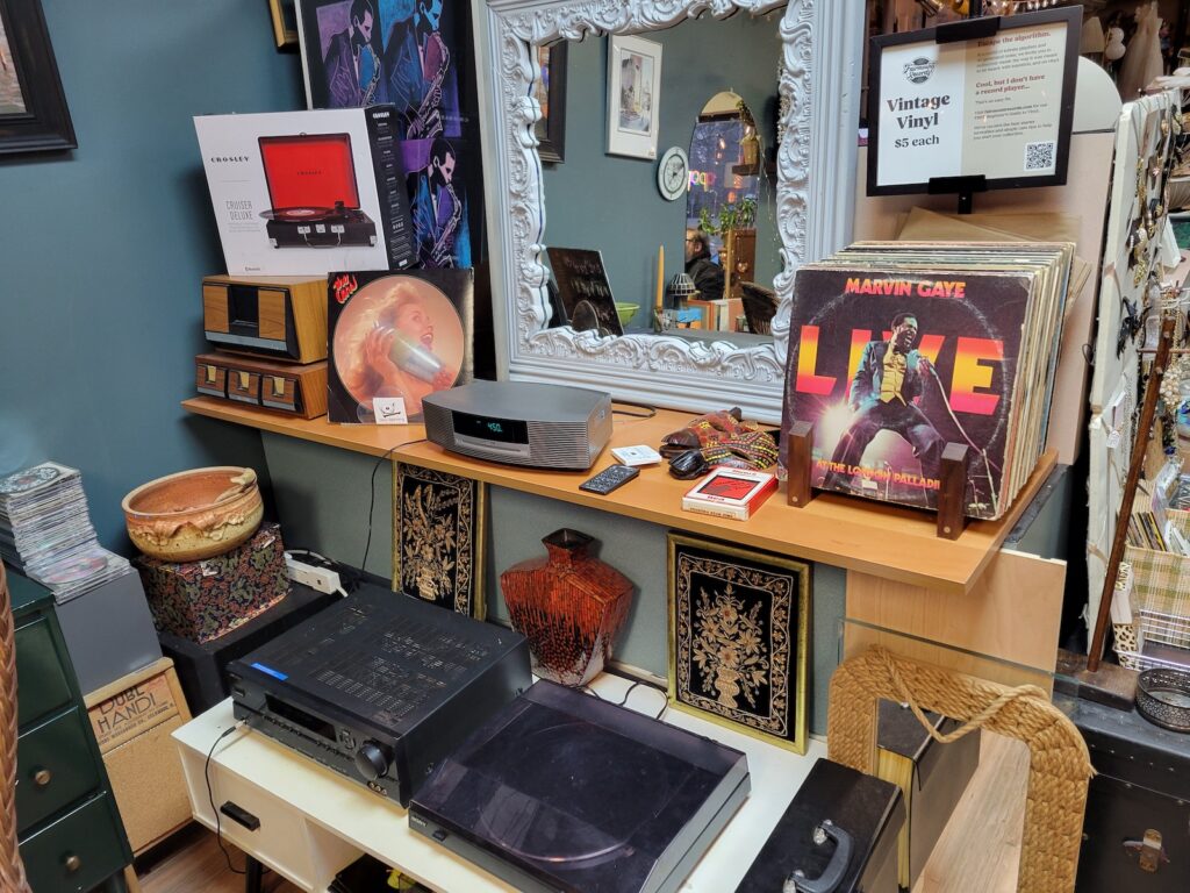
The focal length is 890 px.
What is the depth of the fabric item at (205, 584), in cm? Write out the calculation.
Edge pixels: (148, 605), (287, 567)
Real size ≈ 30.2 cm
Size in the image = √((287 − 148)² + (605 − 567)²) = 144 px
Distance = focal length × real size ÷ size in the image = 890 × 30.2 ÷ 144 = 186.7 cm
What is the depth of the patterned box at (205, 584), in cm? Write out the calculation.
Edge pixels: (149, 606), (287, 567)
Real size ≈ 30.1 cm
Size in the image = √((287 − 149)² + (606 − 567)²) = 143 px
Distance = focal length × real size ÷ size in the image = 890 × 30.1 ÷ 143 = 187.3 cm
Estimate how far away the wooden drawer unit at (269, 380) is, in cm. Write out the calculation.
Edge pixels: (195, 378), (327, 392)
Real size ≈ 30.8 cm
Size in the image = √((327 − 195)² + (392 − 378)²) = 133 px
Distance = focal length × real size ÷ size in the image = 890 × 30.8 ÷ 133 = 206.1 cm
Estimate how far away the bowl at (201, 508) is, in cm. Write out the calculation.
Edge pixels: (127, 530), (262, 499)
Real size ≈ 28.5 cm
Size in the image = √((262 − 127)² + (530 − 499)²) = 139 px
Distance = focal length × real size ÷ size in the image = 890 × 28.5 ÷ 139 = 182.5 cm
